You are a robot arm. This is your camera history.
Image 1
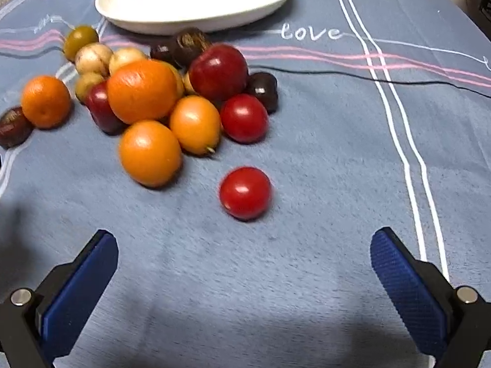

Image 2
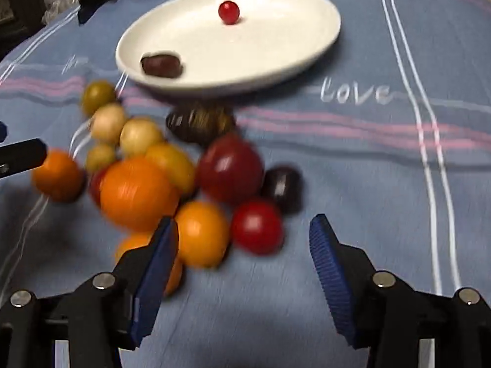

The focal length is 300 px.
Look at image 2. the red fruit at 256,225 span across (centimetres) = 3.0
